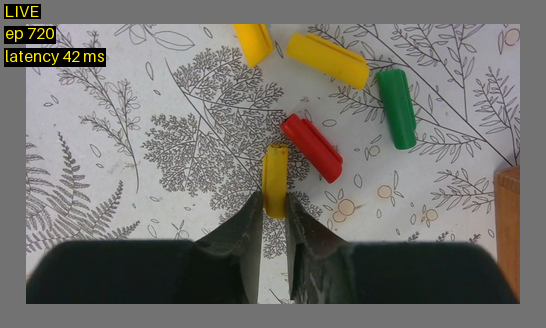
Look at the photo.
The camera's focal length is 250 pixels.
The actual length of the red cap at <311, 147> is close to 0.04 m.
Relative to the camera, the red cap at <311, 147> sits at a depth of 0.13 m.
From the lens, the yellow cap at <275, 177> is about 0.14 m away.
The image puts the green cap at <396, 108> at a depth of 0.13 m.
